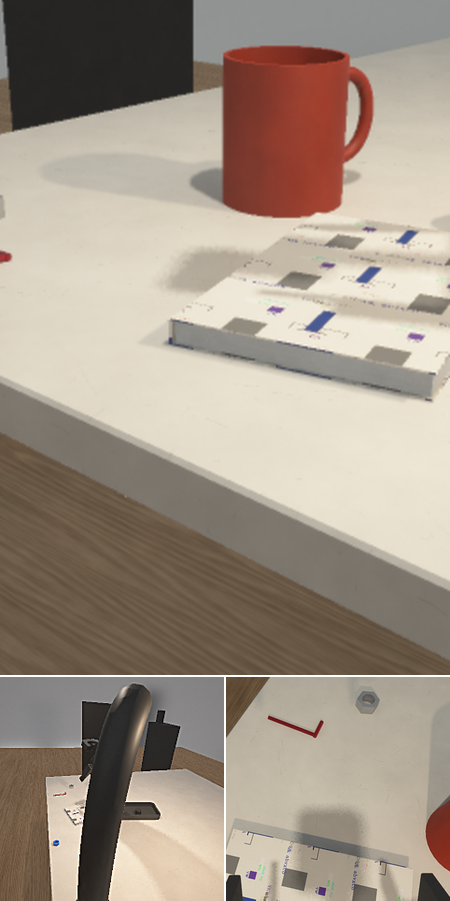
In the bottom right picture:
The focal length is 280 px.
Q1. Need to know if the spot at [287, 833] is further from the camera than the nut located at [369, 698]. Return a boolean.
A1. false

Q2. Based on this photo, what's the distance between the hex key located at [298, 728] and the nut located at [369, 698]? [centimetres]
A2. 10.5cm

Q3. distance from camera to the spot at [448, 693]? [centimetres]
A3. 41.0cm

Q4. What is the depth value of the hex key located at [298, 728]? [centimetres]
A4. 34.8cm

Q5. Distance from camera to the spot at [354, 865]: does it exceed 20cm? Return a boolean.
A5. true

